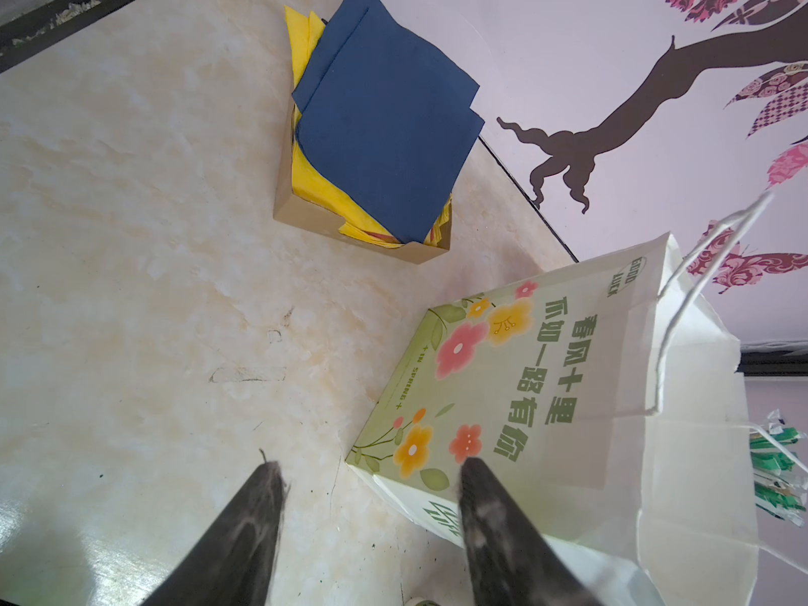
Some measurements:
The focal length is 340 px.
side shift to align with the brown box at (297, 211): 7 cm left
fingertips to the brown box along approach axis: 28 cm
